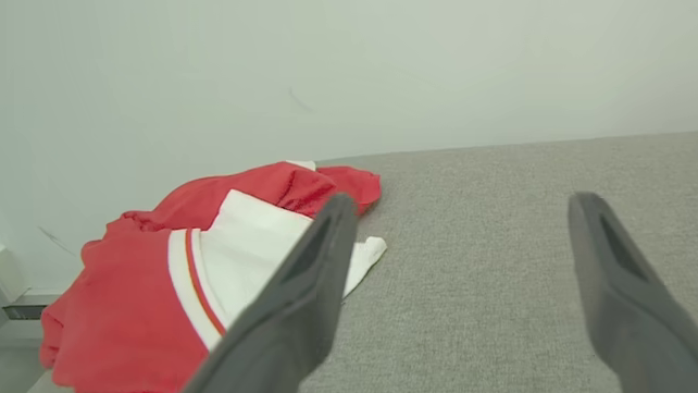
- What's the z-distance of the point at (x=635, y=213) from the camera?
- 32 cm
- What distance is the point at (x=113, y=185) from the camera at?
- 86 cm
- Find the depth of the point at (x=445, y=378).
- 26 cm
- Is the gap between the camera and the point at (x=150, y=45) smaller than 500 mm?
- nope
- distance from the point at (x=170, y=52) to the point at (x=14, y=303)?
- 55 cm
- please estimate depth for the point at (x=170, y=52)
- 73 cm
